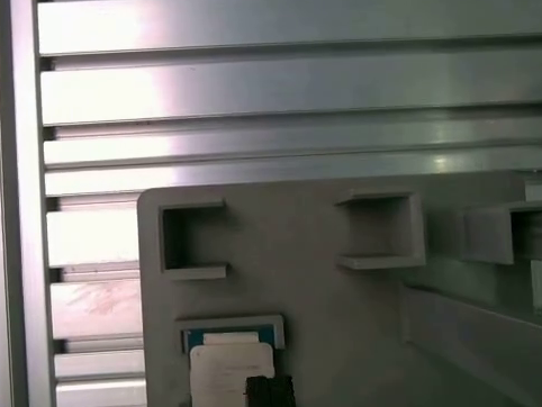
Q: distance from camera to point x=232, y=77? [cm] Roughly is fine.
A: 25 centimeters from the camera.
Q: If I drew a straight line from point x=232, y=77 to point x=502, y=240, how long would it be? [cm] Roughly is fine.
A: Around 16 centimeters.
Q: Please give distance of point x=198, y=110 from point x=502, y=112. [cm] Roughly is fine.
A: I get 17 centimeters.
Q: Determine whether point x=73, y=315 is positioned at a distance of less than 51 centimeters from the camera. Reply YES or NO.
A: YES
